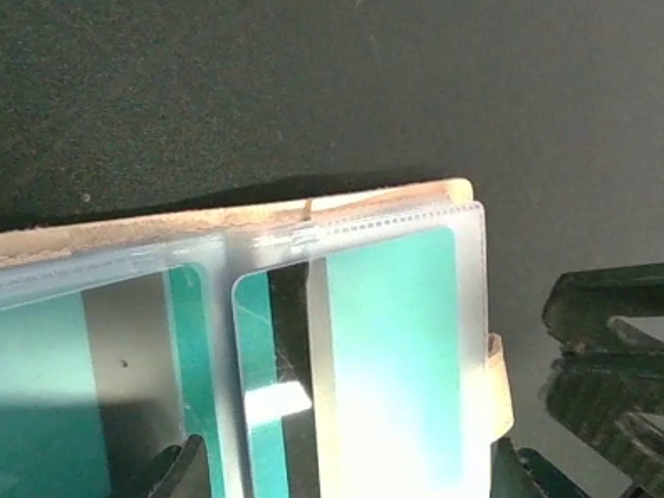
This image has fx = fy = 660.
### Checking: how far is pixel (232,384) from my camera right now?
10.7 cm

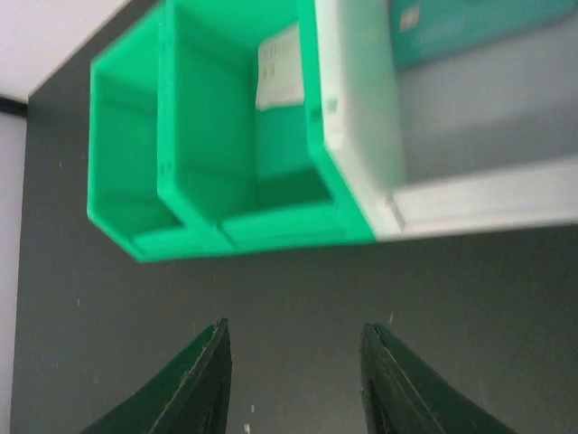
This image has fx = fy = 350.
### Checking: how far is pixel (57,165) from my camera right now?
57.7 cm

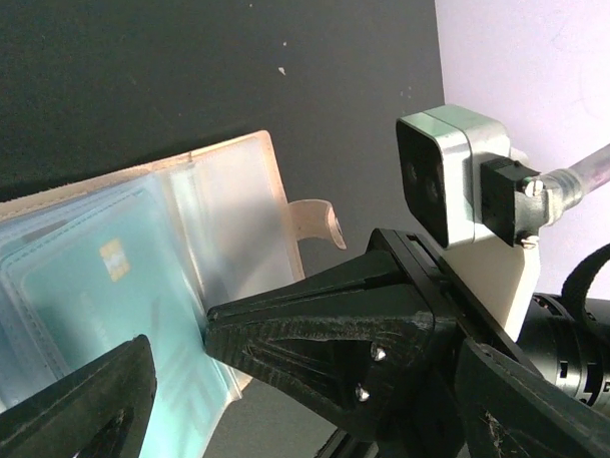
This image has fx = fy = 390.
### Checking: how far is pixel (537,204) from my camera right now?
11.5 cm

